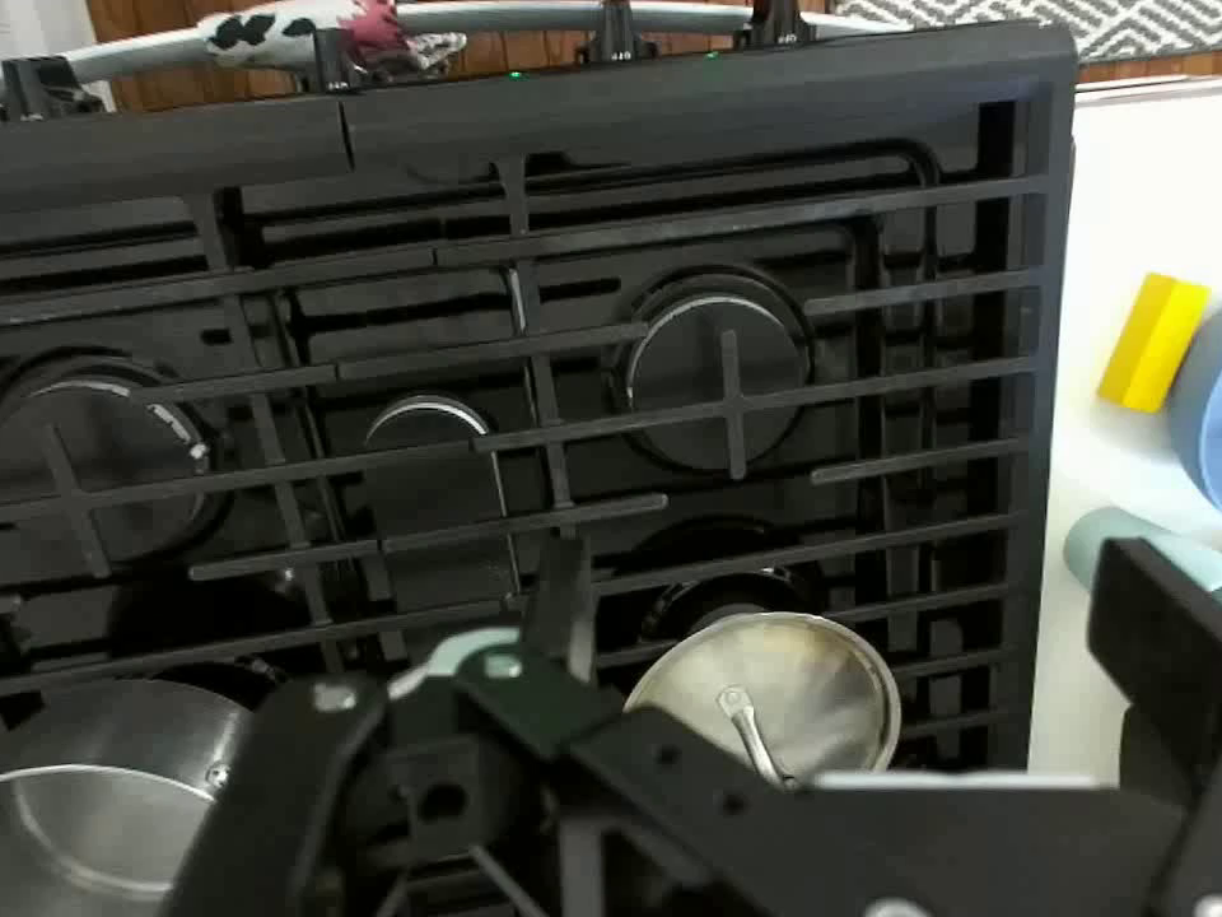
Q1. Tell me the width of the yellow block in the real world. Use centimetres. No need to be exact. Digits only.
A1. 4

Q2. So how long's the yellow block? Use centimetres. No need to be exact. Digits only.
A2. 8

